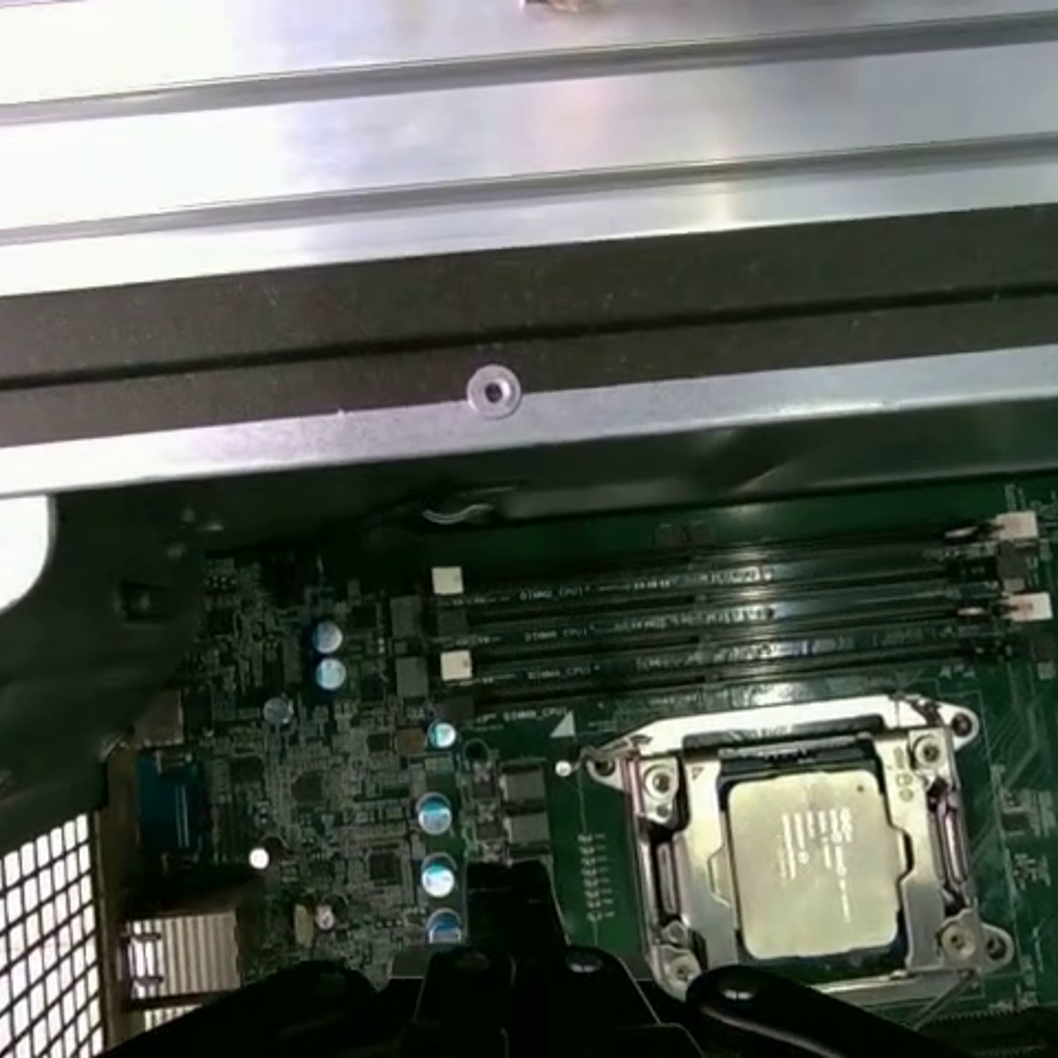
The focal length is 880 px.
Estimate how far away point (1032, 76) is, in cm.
26.7
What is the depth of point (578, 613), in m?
0.226
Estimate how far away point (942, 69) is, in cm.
26.7
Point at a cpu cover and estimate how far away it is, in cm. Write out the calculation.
Position in the image: (688, 851)
Endpoints: (632, 879), (967, 836)
Apparent size = sqrt((967 - 632)^2 + (879 - 836)^2) = 338 px
Actual size ≈ 8.5 cm
Depth = focal length * actual size / apparent size = 880 * 8.5 / 338 = 22.1 cm
